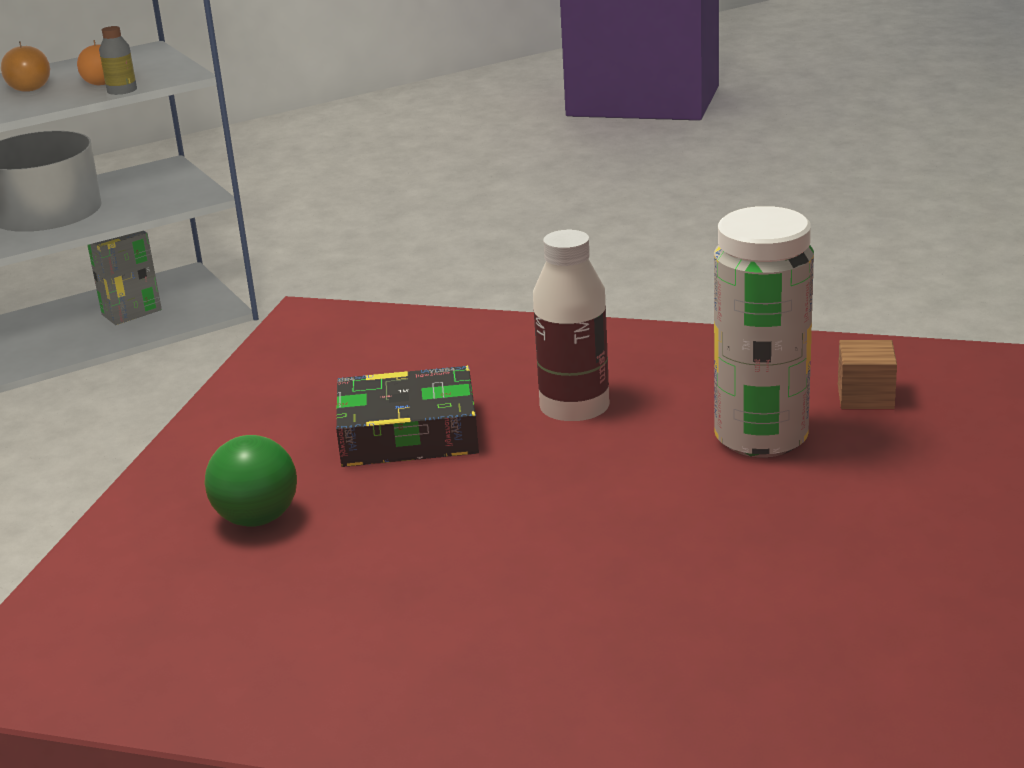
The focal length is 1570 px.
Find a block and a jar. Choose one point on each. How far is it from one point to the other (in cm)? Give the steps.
Block: pixel (867, 374), depth ≈ 105.0 cm
Jar: pixel (762, 330), depth ≈ 96.7 cm
Difference in the image plane ≈ 8.7 cm
Depth difference = 105.0 - 96.7 = 8.3 cm
Distance = sqrt(difference in the image plane^2 + depth difference^2) = sqrt(8.7^2 + 8.3^2) = 12.0 cm
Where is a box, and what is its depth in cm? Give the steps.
Location: (406, 416)
Edge pixels: (336, 422), (474, 409)
Apparent size = sqrt((474 - 336)^2 + (422 - 409)^2) = 139 px
Actual size ≈ 9.1 cm
Depth = focal length * actual size / apparent size = 1570 * 9.1 / 139 = 102.8 cm
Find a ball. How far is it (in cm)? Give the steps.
Location: (250, 480)
Edge pixels: (210, 500), (291, 460)
Apparent size = sqrt((291 - 210)^2 + (500 - 460)^2) = 90 px
Actual size ≈ 5.4 cm
Depth = focal length * actual size / apparent size = 1570 * 5.4 / 90 = 94.2 cm
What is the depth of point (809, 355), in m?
0.995
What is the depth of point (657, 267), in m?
3.013
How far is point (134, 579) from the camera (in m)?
0.939
